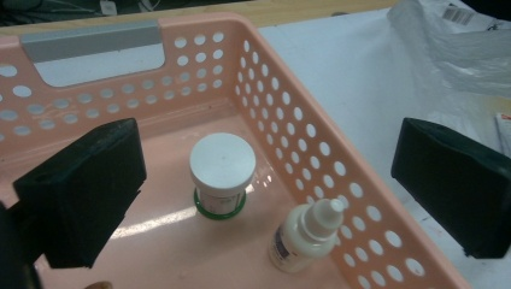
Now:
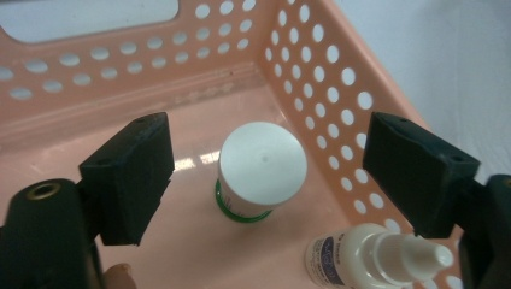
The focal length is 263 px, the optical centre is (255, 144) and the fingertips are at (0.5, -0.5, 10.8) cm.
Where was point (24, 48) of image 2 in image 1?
[54, 91]
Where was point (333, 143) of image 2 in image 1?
[286, 152]
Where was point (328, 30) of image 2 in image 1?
[270, 67]
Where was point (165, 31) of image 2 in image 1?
[155, 76]
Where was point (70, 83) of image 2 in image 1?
[84, 116]
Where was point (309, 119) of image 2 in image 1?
[268, 136]
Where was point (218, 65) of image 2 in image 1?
[199, 101]
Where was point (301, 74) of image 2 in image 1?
[259, 101]
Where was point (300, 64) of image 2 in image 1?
[257, 94]
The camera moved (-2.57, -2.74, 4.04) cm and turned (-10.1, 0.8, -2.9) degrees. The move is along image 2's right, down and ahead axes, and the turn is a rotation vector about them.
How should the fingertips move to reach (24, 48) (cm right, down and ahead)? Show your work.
Match in image 1: (54, 91)
Lens distortion: small
Corrected for the turn = (54, 91) rotated by (10.1, -0.8, 2.9) degrees = (41, 28)
Shift in y = 28 - 48 = -20 px
Pixels from centre = 28 - 144 = -116 px
Depth = (focal length × move down - pixels from centre × move ahead) / shift = (263 × (-2.74) - (-116) × 4.04) / (-20) = (-720.62 - (-468.64)) / (-20) = -251.98 / (-20) = 12.6 cm
Right of the camera ≈ -11.2 cm
Down from the camera ≈ -4.7 cm
Offset = (right, down, depth) - fingertips = (-11.2, -4.7, 12.6) - (0.5, -0.5, 10.8) = (-11.7, -4.2, 1.8) cm
Is that point where the fingertips would close? no
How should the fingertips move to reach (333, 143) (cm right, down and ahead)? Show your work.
Match in image 1: (286, 152)
Lens distortion: small
Corrected for the turn = (286, 152) rotated by (10.1, -0.8, 2.9) degrees = (283, 107)
Shift in x = 283 - 333 = -50 px
Pixels from centre = 283 - 255 = 28 px
Depth = (focal length × move right - pixels from centre × move ahead) / shift = (263 × (-2.57) - 28 × 4.04) / (-50) = (-675.91 - 113.12) / (-50) = -789.03 / (-50) = 15.8 cm
Right of the camera = (x - centre x) × depth / focal length = (333 - 255) × 15.8 / 263 = 4.7 cm
Down from the camera = (y - centre y) × depth / focal length = (143 - 144) × 15.8 / 263 = -0.1 cm
Offset = (right, down, depth) - fingertips = (4.7, -0.1, 15.8) - (0.5, -0.5, 10.8) = (4.2, 0.4, 5.0) cm
Is that point where the fingertips would close? no
